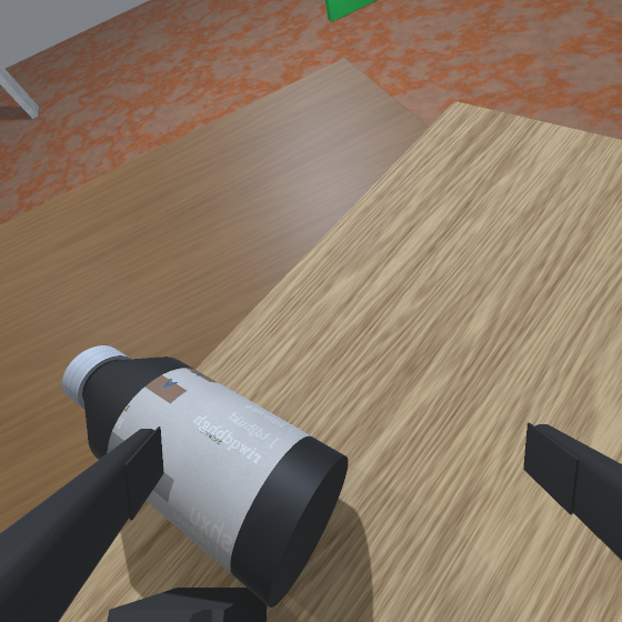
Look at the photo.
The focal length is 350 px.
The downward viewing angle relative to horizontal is 58°.
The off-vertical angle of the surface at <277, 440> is 45°.
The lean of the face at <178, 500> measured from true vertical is 56°.
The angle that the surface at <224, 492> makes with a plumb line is 83°.
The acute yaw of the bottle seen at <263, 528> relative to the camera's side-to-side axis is 30°.
